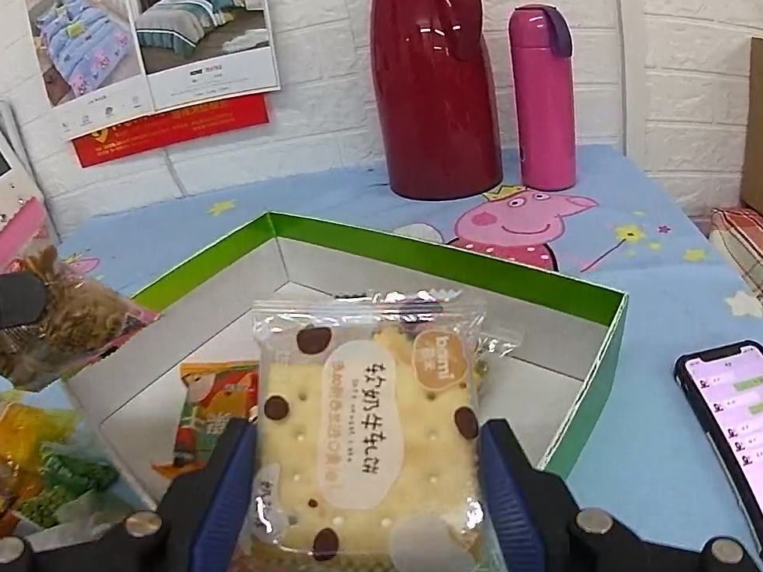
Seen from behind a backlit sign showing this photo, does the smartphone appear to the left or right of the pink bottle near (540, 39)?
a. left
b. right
a. left
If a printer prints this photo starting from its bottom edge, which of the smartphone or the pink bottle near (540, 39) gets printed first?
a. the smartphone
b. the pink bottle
a. the smartphone
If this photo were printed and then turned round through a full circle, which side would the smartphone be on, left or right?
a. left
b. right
b. right
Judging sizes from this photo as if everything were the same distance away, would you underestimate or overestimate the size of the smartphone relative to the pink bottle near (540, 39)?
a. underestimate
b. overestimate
b. overestimate
